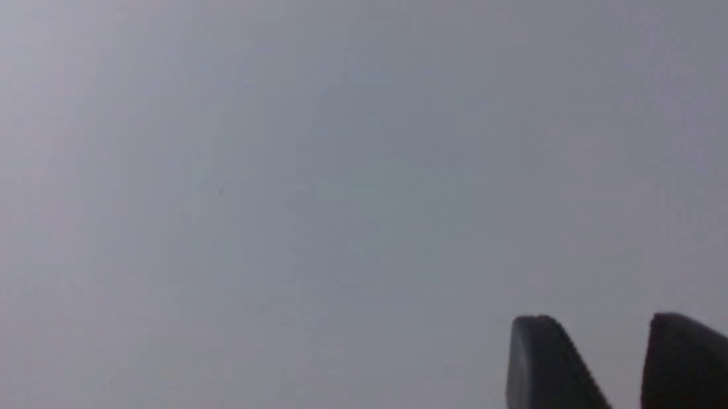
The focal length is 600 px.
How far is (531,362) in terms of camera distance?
0.09 m

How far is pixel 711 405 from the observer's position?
3.39 inches

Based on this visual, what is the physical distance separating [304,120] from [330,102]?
26 mm

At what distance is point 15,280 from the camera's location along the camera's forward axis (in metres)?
0.57

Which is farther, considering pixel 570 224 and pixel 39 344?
pixel 39 344

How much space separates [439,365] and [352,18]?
0.29 m

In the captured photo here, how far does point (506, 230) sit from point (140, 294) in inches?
13.03

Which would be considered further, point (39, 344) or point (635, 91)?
point (39, 344)

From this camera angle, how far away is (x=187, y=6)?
51.2 cm

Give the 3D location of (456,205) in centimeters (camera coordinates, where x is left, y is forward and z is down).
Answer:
(-7.5, 48.2, 0.1)

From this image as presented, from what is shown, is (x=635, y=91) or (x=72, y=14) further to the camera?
(x=72, y=14)

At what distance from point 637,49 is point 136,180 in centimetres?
42.6

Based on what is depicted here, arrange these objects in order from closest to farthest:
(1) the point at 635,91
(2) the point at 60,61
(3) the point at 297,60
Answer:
(1) the point at 635,91
(3) the point at 297,60
(2) the point at 60,61

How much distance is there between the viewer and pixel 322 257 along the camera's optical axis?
509 mm

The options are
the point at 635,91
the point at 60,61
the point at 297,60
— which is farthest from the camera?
the point at 60,61

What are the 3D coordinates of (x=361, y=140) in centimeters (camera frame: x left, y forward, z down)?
(0.2, 49.3, -5.3)

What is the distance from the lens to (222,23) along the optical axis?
1.665ft

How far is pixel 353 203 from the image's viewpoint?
0.50 metres

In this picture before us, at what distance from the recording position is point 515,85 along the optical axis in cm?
46.5

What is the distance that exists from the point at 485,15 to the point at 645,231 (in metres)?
0.21

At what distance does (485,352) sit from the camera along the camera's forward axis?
49.0cm

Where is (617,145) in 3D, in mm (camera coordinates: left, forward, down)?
(-191, 456, -45)

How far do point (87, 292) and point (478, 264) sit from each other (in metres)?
0.36
